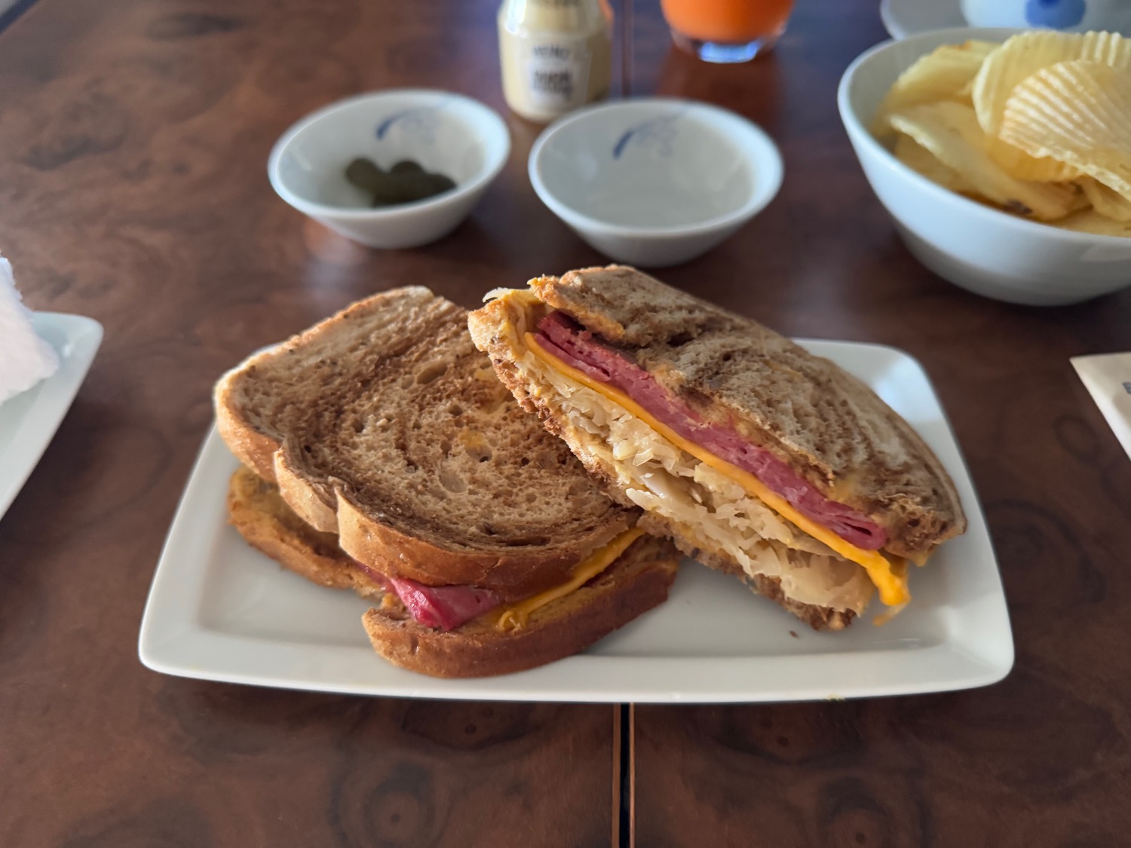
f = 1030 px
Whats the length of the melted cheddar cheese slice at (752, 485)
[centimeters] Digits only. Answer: 11.9
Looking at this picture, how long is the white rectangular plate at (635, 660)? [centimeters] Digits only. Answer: 21.8
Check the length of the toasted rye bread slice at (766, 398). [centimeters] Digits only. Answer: 13.2
